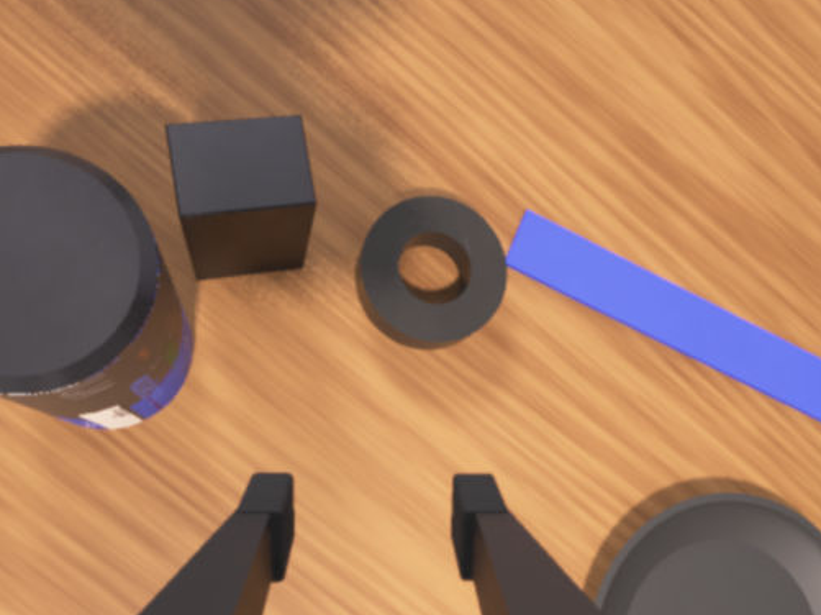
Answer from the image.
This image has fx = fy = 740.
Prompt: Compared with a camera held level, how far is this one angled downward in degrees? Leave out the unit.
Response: 72

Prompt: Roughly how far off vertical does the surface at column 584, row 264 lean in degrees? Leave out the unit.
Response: 90

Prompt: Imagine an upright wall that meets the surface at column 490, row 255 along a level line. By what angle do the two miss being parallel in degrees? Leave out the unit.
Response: 90

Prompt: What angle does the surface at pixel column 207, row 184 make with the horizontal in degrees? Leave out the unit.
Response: 0

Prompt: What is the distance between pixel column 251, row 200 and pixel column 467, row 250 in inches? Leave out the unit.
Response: 4

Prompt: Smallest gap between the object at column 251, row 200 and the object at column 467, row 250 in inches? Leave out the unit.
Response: 1

